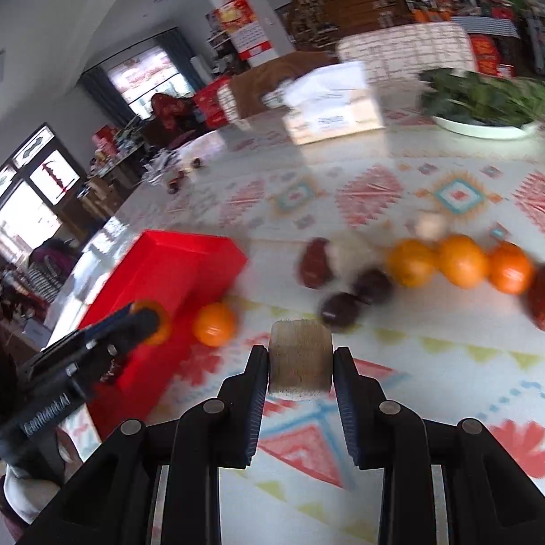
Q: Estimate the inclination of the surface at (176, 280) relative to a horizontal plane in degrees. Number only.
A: 1
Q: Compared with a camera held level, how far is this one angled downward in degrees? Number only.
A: 40
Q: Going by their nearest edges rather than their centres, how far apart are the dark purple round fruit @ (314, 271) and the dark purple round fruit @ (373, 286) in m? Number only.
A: 0.03
